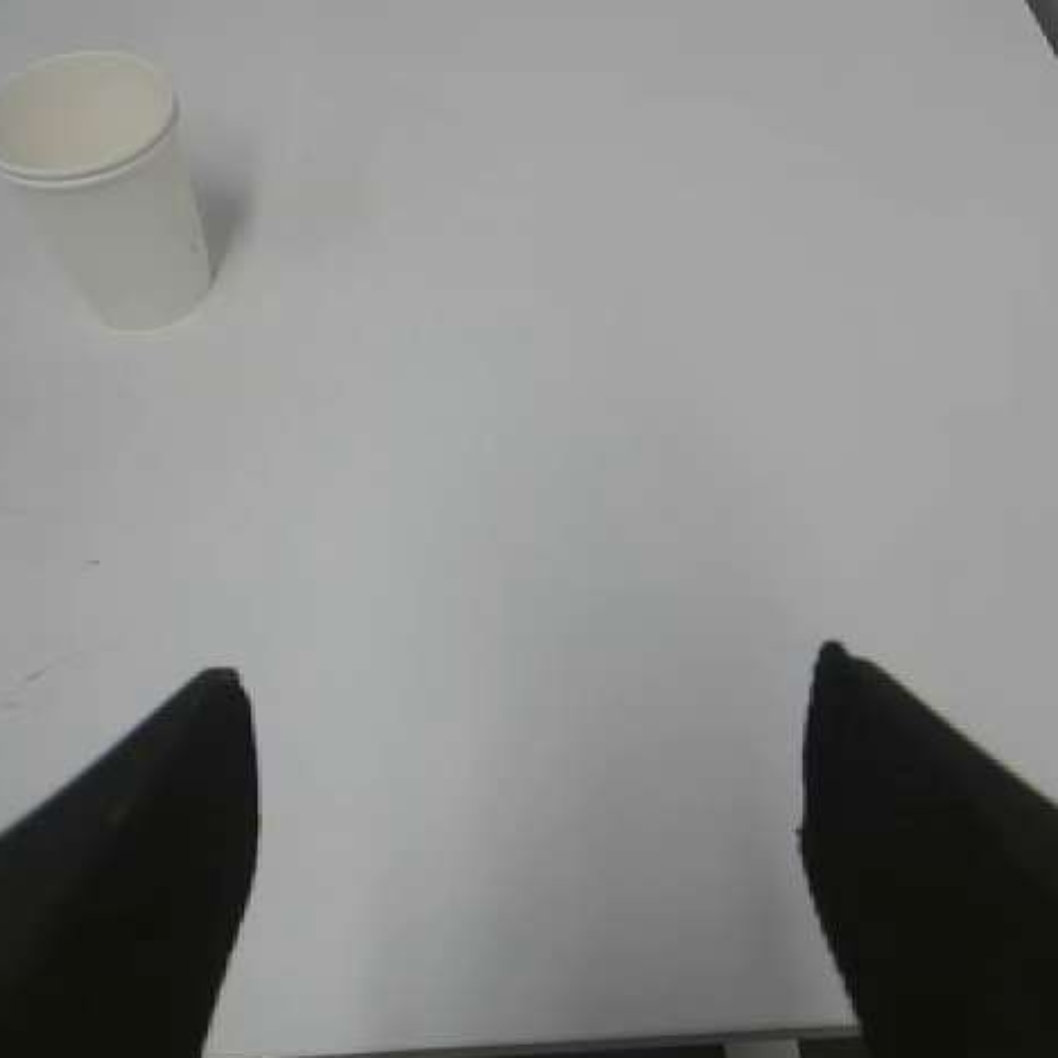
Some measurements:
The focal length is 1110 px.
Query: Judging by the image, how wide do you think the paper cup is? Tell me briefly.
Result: 5.9 centimeters
